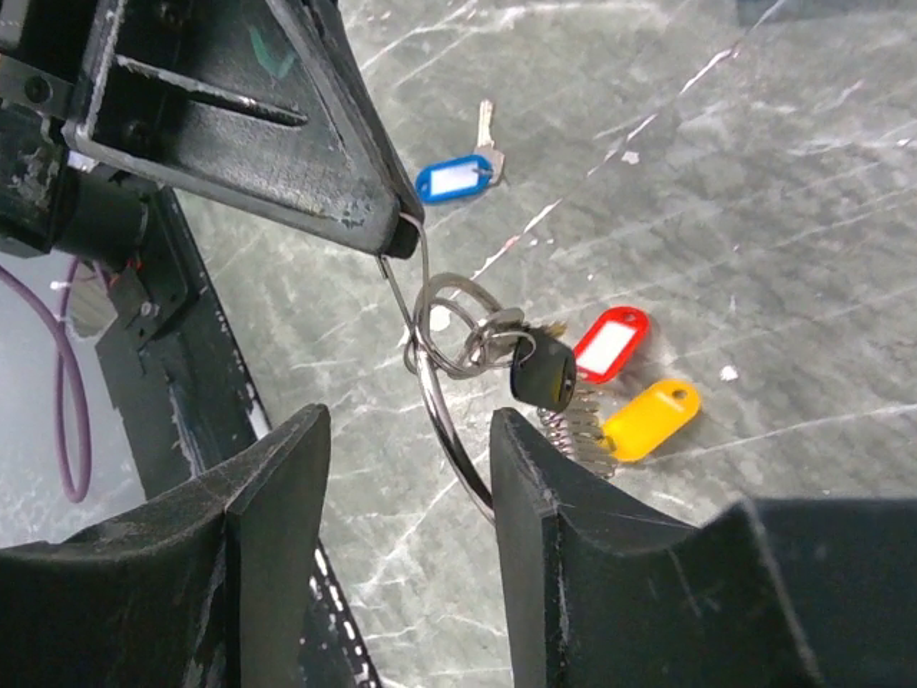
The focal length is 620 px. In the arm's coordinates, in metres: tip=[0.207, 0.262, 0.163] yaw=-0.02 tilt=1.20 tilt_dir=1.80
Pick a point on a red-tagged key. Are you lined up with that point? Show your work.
Red-tagged key: at (611, 343)
Spot straight below the gripper: (605, 458)
Gap right in the image ~ 0.011 m
Gap up in the image ~ 0.047 m
Image right, in the arm's axes = (cos(yaw), sin(yaw)) = (cos(-0.02), sin(-0.02)) = (1.000, -0.020)
Image up, in the arm's axes = (-sin(yaw), cos(yaw)) = (0.020, 1.000)
Move = gap right * image right + gap up * image up = 0.011 * (1.000, -0.020) + 0.047 * (0.020, 1.000) = (0.012, 0.047) m
New position = tip + move = (0.207, 0.262) + (0.012, 0.047) = (0.219, 0.309) m
Length of the move = sqrt(0.012**2 + 0.047**2) = 0.049 m
Lined up (within 0.02 m)? 0.049 >= 0.02, so no
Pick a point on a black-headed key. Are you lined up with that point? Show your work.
Black-headed key: at (542, 359)
Spot straight below the gripper: (605, 458)
Gap right in the image ~ 0.019 m (measured parallel to the ground, though from here the point appears left of the landing spot)
Gap up in the image ~ 0.020 m
Image right, in the arm's axes = (cos(yaw), sin(yaw)) = (cos(-0.02), sin(-0.02)) = (1.000, -0.020)
Image up, in the arm's axes = (-sin(yaw), cos(yaw)) = (0.020, 1.000)
Move = gap right * image right + gap up * image up = 0.019 * (1.000, -0.020) + 0.020 * (0.020, 1.000) = (0.019, 0.020) m
New position = tip + move = (0.207, 0.262) + (0.019, 0.020) = (0.226, 0.282) m
Length of the move = sqrt(0.019**2 + 0.020**2) = 0.028 m
Lined up (within 0.02 m)? 0.028 >= 0.02, so no
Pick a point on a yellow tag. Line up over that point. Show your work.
Yellow tag: at (656, 414)
Spot straight below the gripper: (605, 458)
Gap right in the image ~ 0.028 m
Gap up in the image ~ 0.016 m
Image right, in the arm's axes = (cos(yaw), sin(yaw)) = (cos(-0.02), sin(-0.02)) = (1.000, -0.020)
Image up, in the arm's axes = (-sin(yaw), cos(yaw)) = (0.020, 1.000)
Move = gap right * image right + gap up * image up = 0.028 * (1.000, -0.020) + 0.016 * (0.020, 1.000) = (0.028, 0.015) m
New position = tip + move = (0.207, 0.262) + (0.028, 0.015) = (0.235, 0.277) m
Length of the move = sqrt(0.028**2 + 0.015**2) = 0.032 m
Lined up before moving (within 0.02 m)? 0.032 >= 0.02, so no
